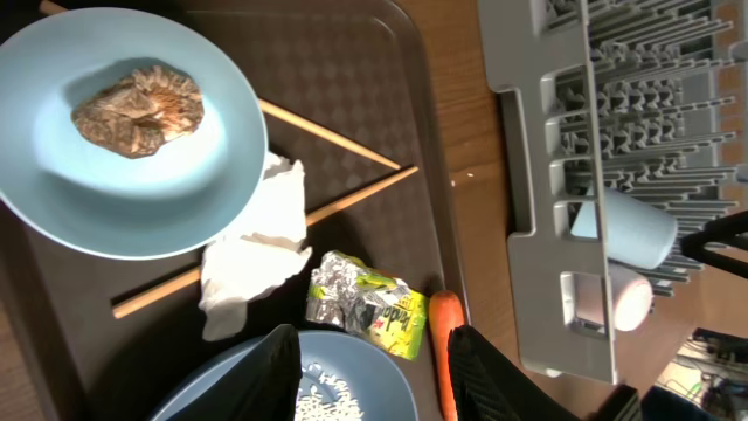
Which vertical edge of the picture, right or left, is furthest from the large blue bowl at (136, 209)?
Right
If I push the large blue bowl at (136, 209) from its left side, will it move away from the centre or toward the centre of the photo?
Toward the centre
